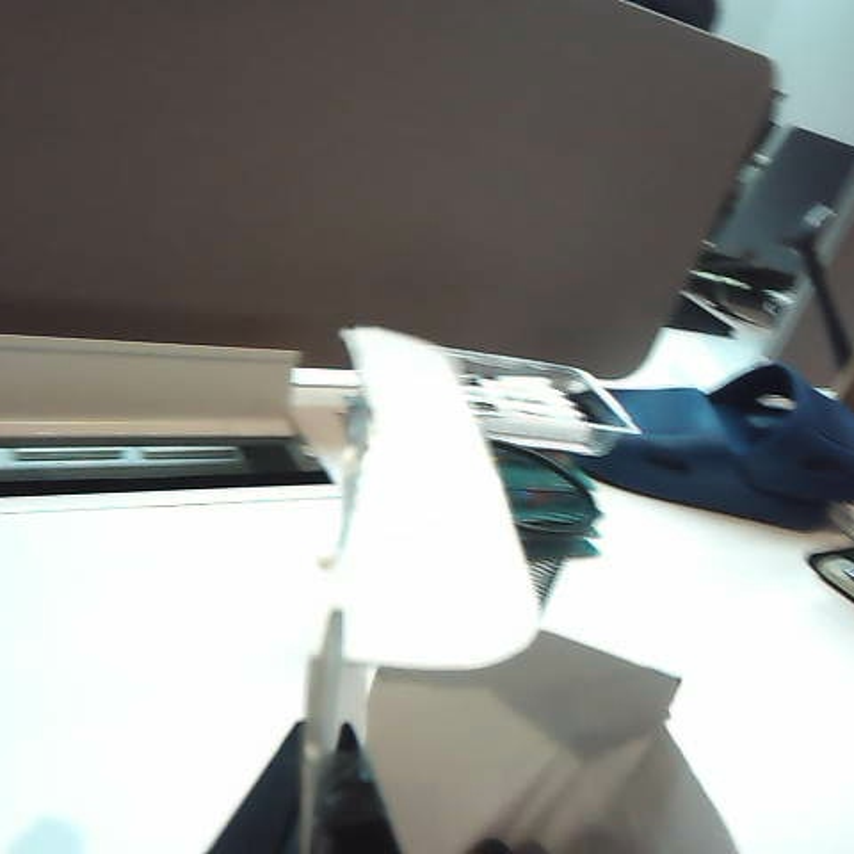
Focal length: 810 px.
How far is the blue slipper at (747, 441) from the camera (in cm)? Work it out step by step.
Physical size ~ 13.8 cm
Edges: (731, 514), (765, 364)
Size in pixels = sqrt((765 - 731)**2 + (514 - 364)**2) = 154 px
Distance from the camera = focal length * physical size / size in pixels = 810 * 13.8 / 154 = 72.6 cm
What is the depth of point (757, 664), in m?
0.530
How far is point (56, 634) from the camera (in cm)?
39.2
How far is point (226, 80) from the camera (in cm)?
51.5
